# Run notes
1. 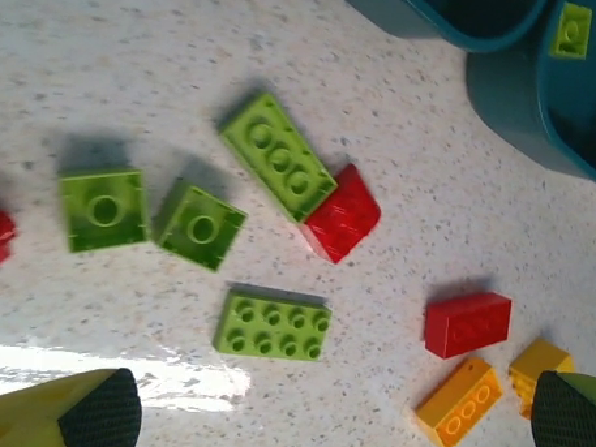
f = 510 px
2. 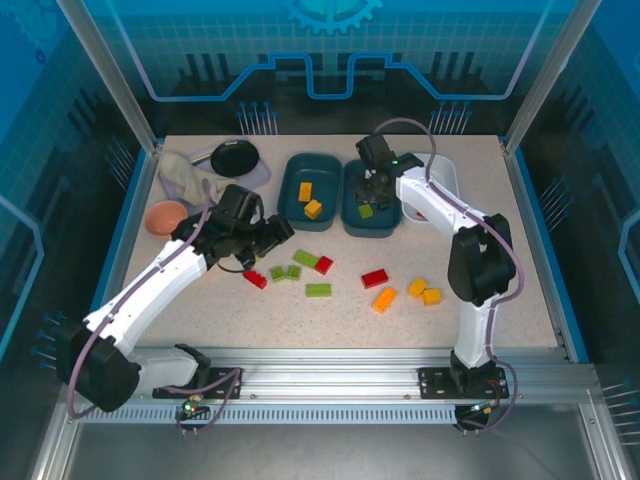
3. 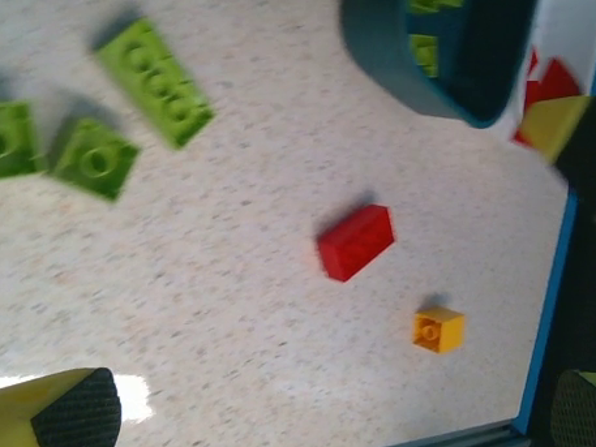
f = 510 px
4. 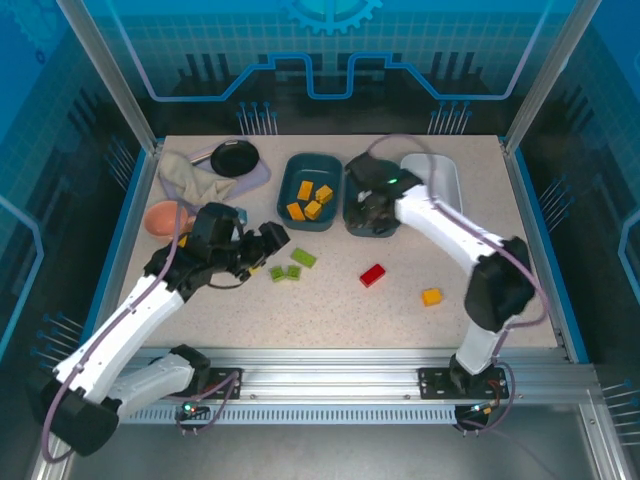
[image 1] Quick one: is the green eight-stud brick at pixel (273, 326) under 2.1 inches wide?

Yes

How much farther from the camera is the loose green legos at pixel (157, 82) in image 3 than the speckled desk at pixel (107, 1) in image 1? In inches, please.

2 inches

